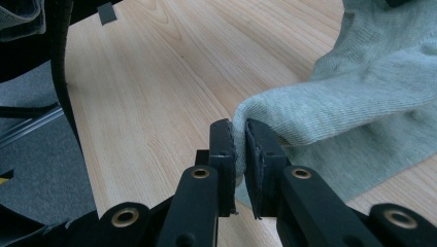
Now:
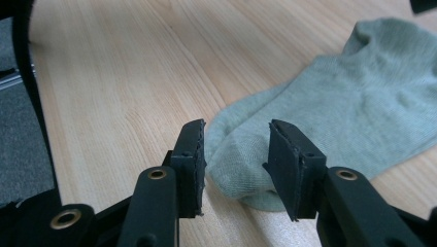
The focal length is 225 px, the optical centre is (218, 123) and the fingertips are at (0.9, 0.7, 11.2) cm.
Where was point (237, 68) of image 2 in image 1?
[244, 88]
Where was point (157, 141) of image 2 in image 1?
[176, 164]
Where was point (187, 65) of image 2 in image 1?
[198, 91]
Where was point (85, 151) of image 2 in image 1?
[116, 177]
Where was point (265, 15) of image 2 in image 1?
[268, 34]
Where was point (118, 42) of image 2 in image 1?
[137, 77]
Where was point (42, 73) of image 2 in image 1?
[78, 112]
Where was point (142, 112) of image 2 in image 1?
[162, 138]
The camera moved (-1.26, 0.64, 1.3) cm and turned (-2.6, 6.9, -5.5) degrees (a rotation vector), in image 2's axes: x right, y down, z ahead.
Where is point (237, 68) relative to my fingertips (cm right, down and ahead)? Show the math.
Same point in image 1: (244, 88)
Lens distortion: small
Without the rotation = (244, 88) rotated by (2.6, -6.9, 5.5) degrees = (221, 79)
Disparity in x = 221 - 237 = -16 px
Pixels from centre = 221 - 218 = 3 px
Depth = (focal length * move right - pixels from centre * move ahead) / disparity = (225 * (-1.26) - 3 * 1.3) / (-16) = (-283.5 - 3.9) / (-16) = -287.4 / (-16) = 18.0 cm
Right of the camera = (x - centre x) * depth / focal length = (237 - 218) * 18.0 / 225 = 1.5 cm
Down from the camera = (y - centre y) * depth / focal length = (68 - 123) * 18.0 / 225 = -4.4 cm
Offset = (right, down, depth) - fingertips = (1.5, -4.4, 18.0) - (0.9, 0.7, 11.2) = (0.6, -5.1, 6.8) cm
Is that point where the fingertips would close? no
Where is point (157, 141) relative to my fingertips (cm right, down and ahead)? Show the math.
Same point in image 1: (176, 164)
Lens distortion: small
Without the rotation = (176, 164) rotated by (2.6, -6.9, 5.5) degrees = (144, 149)
Disparity in x = 144 - 157 = -13 px
Pixels from centre = 144 - 218 = -74 px
Depth = (focal length * move right - pixels from centre * move ahead) / disparity = (225 * (-1.26) - (-74) * 1.3) / (-13) = (-283.5 - (-96.2)) / (-13) = -187.3 / (-13) = 14.4 cm
Right of the camera = (x - centre x) * depth / focal length = (157 - 218) * 14.4 / 225 = -3.9 cm
Down from the camera = (y - centre y) * depth / focal length = (141 - 123) * 14.4 / 225 = 1.2 cm
Offset = (right, down, depth) - fingertips = (-3.9, 1.2, 14.4) - (0.9, 0.7, 11.2) = (-4.8, 0.5, 3.2) cm
Is that point where the fingertips would close? no
